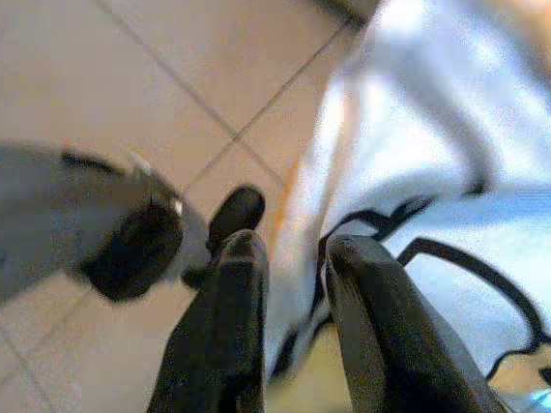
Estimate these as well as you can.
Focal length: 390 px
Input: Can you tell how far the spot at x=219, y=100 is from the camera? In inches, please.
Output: 28 inches.
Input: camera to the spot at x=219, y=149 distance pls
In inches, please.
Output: 28 inches.
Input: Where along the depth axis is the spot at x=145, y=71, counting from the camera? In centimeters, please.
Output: 78 centimeters.
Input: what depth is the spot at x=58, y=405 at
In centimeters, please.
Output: 68 centimeters.
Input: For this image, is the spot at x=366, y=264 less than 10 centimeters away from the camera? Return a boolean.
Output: True
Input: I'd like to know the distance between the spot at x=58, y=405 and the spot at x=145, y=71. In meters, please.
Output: 0.65 meters.
